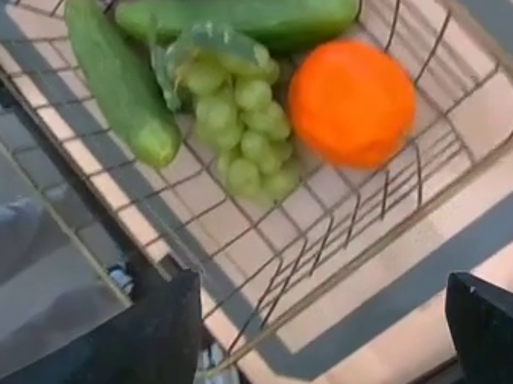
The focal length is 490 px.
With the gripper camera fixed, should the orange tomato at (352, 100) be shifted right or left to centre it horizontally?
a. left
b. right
a
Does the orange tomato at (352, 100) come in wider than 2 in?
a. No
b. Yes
b
